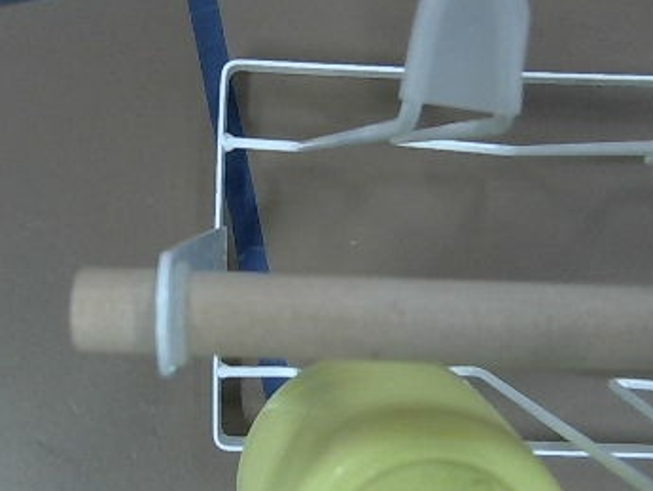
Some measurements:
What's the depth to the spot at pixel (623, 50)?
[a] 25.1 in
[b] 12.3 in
b
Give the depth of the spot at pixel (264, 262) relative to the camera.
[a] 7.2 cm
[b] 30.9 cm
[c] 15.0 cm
b
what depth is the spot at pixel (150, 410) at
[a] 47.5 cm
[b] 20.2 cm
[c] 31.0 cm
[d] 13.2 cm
c
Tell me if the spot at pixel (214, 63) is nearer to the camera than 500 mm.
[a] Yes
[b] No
a
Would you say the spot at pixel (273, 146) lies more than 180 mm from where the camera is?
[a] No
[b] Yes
b
